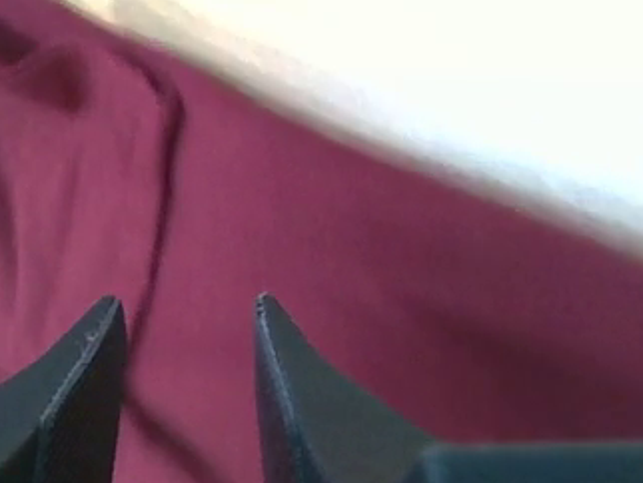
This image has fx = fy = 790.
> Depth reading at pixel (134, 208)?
About 0.220 metres.
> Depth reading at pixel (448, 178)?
About 0.168 metres.
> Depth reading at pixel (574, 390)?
About 0.150 metres.
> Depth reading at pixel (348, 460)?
About 0.075 metres.
